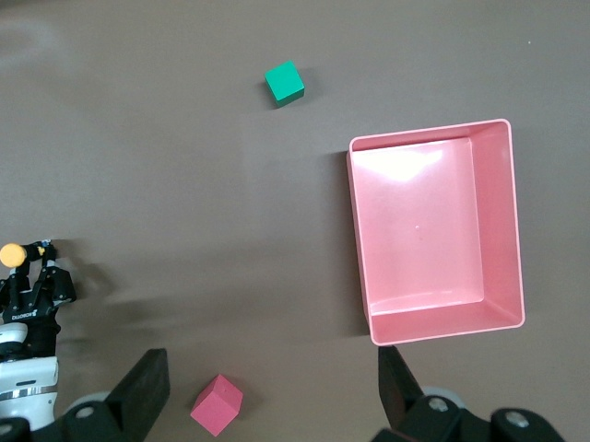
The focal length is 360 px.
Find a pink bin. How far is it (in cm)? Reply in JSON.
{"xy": [433, 192], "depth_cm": 63.2}
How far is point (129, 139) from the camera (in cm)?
62.4
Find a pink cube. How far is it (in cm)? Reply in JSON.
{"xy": [216, 409], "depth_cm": 59.6}
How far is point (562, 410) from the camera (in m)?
0.669
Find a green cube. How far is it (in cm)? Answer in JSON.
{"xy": [283, 80], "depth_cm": 56.9}
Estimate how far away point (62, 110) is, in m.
0.619
